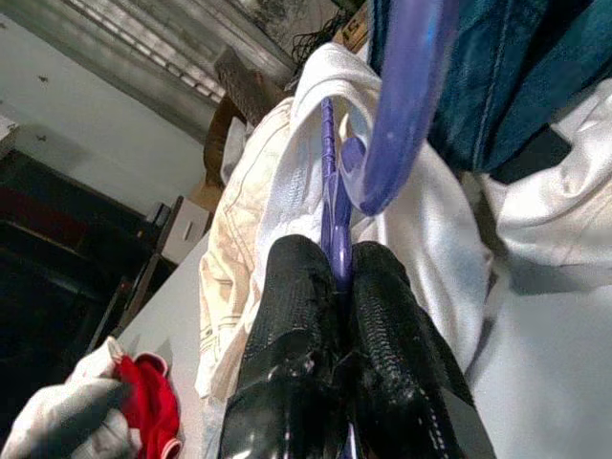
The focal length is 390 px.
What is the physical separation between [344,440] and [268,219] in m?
0.124

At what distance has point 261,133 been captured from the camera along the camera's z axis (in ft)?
1.282

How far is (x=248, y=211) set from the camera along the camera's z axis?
392mm

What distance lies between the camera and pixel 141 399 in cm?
54.0

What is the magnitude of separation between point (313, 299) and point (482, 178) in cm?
18.8

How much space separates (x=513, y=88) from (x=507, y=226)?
2.72 inches

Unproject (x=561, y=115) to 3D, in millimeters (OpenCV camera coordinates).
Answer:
(129, -56, 195)

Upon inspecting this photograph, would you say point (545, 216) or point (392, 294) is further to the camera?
point (545, 216)

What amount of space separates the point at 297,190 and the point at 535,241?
0.120 m

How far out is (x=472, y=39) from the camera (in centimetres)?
18.1

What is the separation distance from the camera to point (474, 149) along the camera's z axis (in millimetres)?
207

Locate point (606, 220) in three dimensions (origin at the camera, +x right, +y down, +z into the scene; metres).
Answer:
(0.128, -0.002, 0.165)

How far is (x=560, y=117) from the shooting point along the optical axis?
7.68 inches

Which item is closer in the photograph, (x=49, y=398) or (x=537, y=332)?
(x=537, y=332)

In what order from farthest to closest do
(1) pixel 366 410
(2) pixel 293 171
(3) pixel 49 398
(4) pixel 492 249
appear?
(3) pixel 49 398 → (4) pixel 492 249 → (2) pixel 293 171 → (1) pixel 366 410

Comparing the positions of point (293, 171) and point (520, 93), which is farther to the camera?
point (520, 93)

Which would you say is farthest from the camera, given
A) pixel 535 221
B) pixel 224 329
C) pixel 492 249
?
pixel 224 329

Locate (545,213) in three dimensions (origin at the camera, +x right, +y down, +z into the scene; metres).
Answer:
(0.110, -0.005, 0.178)

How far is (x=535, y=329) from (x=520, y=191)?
0.068m

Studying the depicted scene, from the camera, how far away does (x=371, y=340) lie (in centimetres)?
6.2

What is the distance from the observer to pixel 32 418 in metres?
0.525

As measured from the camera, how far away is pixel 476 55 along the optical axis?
184 millimetres

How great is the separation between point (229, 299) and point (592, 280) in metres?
0.283
